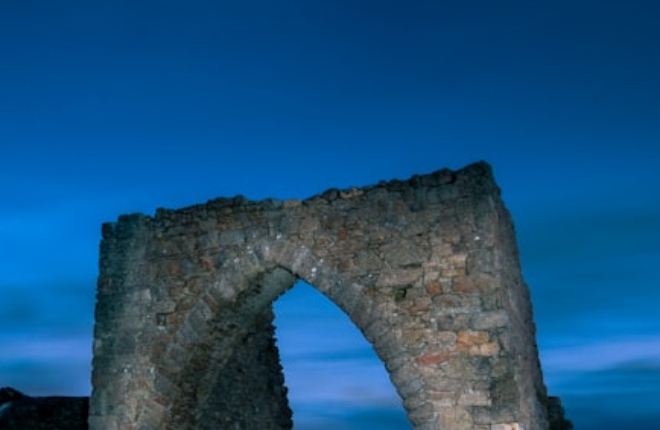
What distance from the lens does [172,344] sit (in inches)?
434

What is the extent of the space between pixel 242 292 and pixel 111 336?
1.94 metres

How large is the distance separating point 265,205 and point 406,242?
200cm

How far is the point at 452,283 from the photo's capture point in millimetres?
9899

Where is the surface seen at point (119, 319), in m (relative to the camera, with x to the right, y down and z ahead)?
(-2.91, 1.48, 11.28)

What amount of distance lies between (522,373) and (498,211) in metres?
1.84

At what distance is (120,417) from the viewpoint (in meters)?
10.9

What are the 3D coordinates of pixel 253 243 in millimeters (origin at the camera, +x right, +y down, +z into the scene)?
(-1032, 407, 11003)

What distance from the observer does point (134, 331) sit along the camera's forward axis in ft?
36.6

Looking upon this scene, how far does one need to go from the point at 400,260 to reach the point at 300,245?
1.32 meters

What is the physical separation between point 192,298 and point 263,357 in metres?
3.57

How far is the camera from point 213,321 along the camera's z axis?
11091mm

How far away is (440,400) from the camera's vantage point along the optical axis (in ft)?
31.5

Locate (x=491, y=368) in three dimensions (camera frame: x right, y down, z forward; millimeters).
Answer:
(1673, 1685, 9511)

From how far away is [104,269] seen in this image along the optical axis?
37.9ft

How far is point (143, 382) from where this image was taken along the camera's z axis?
10981 mm

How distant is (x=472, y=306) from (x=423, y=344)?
0.68m

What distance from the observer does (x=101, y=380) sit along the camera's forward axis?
11.1 m
